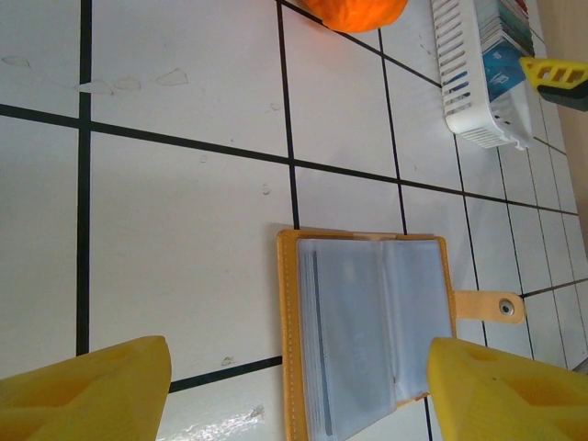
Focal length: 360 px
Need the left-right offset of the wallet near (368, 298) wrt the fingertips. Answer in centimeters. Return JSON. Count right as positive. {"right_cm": 4.1}
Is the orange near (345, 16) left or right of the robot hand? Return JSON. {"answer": "right"}
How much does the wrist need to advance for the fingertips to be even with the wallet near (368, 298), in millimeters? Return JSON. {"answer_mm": 94}
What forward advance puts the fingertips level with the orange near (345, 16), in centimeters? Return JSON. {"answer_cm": 16.3}
